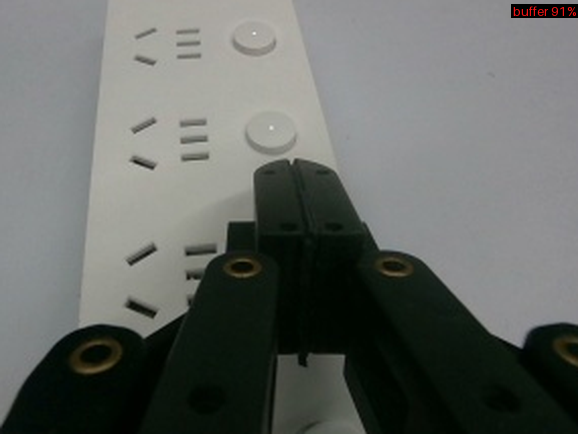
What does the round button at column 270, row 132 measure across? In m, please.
0.014 metres.
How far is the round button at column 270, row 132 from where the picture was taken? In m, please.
0.125 metres.
